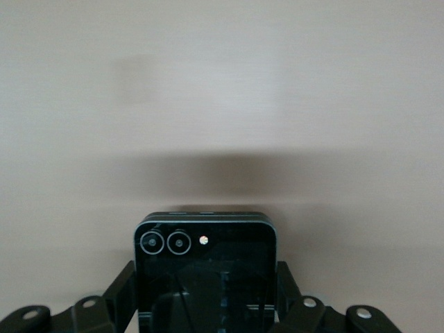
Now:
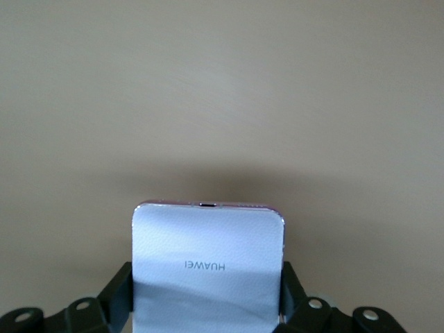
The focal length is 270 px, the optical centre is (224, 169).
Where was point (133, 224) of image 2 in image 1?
moved
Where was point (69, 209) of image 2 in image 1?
[430, 270]
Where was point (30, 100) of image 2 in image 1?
[372, 148]
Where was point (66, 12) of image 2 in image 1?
[413, 26]
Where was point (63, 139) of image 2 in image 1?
[418, 185]
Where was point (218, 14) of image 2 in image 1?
out of view
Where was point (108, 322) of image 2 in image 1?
on the gripper
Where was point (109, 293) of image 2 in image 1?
on the gripper
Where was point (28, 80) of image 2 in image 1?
[367, 123]
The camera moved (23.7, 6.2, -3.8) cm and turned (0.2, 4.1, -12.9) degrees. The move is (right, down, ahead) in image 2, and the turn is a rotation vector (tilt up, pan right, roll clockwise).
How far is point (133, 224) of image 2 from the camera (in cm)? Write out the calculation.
Same point in image 1: it moved, so can't triangulate
Depth by eye ≈ 12.8 cm
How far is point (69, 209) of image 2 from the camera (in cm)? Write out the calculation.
Same point in image 1: (430, 270)
Lens distortion: small
Without the rotation = (430, 270) rotated by (-0.2, -4.1, 12.9) degrees = (375, 306)
Parallax in x = 375 − 69 = 306 px
Pixels from centre = 375 − 224 = 151 px
Depth = (focal length × move right − pixels from centre × move ahead) ÷ parallax = (270 × 23.7 − 151 × (-3.8)) ÷ 306 = (6399 − (-573.8)) ÷ 306 = 6972.8 ÷ 306 = 22.8 cm
